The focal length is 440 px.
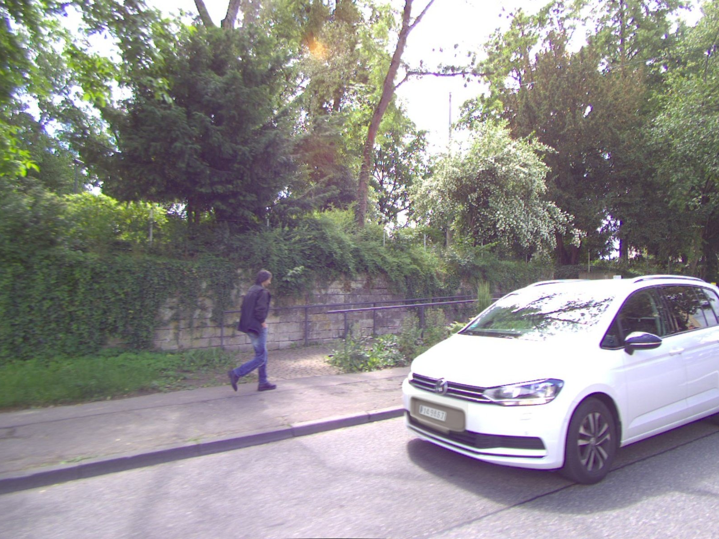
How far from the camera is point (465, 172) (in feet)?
50.9

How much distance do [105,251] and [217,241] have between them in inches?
89.0

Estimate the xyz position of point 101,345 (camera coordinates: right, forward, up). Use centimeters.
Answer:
(-437, 730, -124)

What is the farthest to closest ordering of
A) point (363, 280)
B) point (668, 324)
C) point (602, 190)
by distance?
point (602, 190) → point (363, 280) → point (668, 324)

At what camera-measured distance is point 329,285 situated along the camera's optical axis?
10.5m

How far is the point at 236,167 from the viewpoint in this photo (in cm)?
844

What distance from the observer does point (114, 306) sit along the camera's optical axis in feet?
24.8

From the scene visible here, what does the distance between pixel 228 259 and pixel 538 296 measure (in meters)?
5.95

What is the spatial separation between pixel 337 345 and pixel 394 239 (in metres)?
4.89

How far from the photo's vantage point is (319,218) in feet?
35.1

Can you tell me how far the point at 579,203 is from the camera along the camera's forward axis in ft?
56.1

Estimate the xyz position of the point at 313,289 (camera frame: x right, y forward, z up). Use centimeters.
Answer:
(-106, 1019, -44)

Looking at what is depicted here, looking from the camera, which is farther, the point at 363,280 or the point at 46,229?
the point at 363,280

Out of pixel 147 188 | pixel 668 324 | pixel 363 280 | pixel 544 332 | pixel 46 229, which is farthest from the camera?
pixel 363 280

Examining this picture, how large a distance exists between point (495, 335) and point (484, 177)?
38.6ft

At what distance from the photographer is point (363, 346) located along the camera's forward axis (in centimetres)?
794

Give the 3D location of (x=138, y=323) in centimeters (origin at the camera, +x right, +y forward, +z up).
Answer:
(-401, 783, -94)

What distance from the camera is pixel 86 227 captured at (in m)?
8.19

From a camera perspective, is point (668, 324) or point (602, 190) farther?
point (602, 190)

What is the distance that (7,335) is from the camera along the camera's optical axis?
262 inches

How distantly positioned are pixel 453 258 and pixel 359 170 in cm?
369

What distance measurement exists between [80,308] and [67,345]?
0.62 metres
